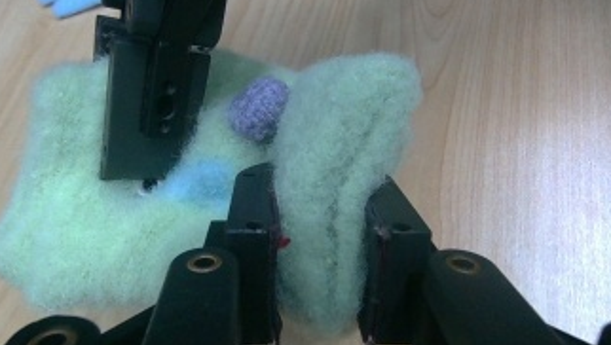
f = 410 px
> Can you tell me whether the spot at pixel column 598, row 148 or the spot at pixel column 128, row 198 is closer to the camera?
The spot at pixel column 128, row 198.
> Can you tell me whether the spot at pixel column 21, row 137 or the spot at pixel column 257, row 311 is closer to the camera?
The spot at pixel column 257, row 311.
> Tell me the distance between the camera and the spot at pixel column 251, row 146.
Around 4 inches.
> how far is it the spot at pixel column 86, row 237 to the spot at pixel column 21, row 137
Around 8 inches.
